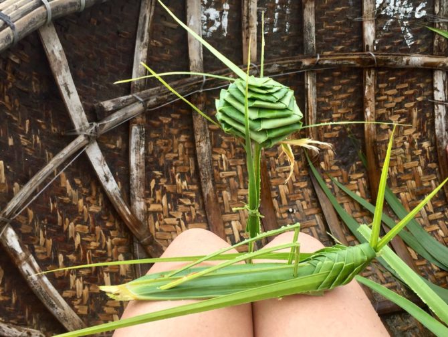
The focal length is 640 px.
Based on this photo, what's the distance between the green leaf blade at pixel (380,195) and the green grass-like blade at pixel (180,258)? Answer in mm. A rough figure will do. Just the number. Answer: 203
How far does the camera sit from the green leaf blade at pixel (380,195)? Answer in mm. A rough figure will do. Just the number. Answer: 578
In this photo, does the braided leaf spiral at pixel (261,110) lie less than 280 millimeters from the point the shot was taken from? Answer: no
